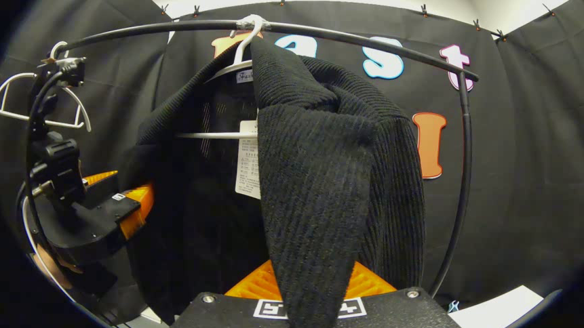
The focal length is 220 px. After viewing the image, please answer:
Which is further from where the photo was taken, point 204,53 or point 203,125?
point 204,53

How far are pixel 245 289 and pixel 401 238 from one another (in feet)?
0.38

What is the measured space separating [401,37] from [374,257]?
109.7cm

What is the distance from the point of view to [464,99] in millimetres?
300

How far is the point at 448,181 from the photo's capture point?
78.7cm

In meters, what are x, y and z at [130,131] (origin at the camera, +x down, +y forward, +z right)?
(-0.155, 0.854, -0.811)

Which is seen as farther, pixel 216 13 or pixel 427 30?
pixel 216 13

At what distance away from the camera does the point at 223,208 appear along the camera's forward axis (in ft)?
0.89

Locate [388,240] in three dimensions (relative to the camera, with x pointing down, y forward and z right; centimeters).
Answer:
(6.9, 14.4, 7.2)

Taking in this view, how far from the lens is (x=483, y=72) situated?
2.275ft

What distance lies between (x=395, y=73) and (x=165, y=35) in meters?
1.33

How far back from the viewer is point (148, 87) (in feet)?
2.98

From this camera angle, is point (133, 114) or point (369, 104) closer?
point (369, 104)

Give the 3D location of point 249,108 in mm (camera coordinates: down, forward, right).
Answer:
(-77, 254, -52)

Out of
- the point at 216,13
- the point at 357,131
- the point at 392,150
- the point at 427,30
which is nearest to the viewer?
the point at 357,131

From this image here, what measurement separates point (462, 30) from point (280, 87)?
1331 millimetres

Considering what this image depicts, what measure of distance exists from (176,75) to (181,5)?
77.7cm

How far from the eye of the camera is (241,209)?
0.858ft

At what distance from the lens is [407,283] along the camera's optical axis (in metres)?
0.13

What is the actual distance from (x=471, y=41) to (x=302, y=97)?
4.298 ft

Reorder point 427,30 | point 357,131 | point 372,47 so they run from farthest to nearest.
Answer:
point 427,30, point 372,47, point 357,131

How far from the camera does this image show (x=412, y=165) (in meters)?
0.14

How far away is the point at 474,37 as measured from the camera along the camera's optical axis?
674 mm
